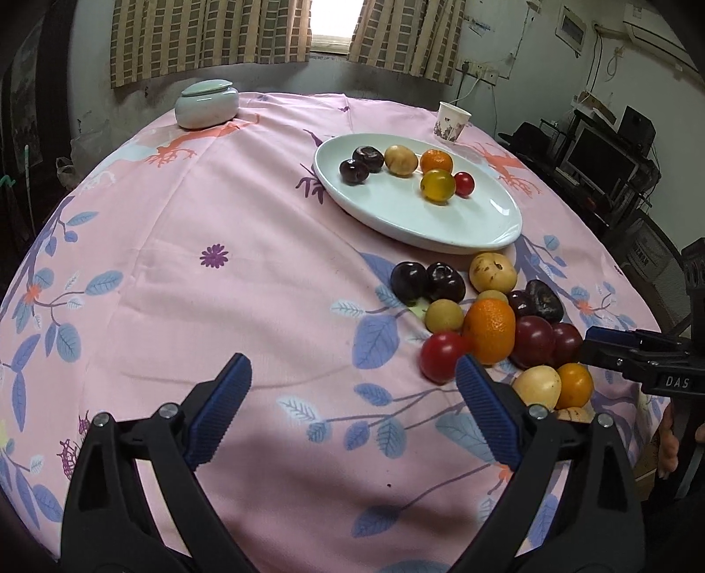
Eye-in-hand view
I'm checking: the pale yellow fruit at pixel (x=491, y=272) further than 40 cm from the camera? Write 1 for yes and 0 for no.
0
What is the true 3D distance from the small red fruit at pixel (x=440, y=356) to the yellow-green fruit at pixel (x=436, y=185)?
Roughly 20.9 cm
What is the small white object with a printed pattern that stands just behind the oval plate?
It is a paper cup.
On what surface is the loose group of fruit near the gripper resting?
The fruit is resting on a table covered with a pink cloth decorated with leaves and flowers.
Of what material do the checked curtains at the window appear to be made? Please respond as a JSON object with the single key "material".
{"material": "fabric"}
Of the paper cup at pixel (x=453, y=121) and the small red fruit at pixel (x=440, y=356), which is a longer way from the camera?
The paper cup
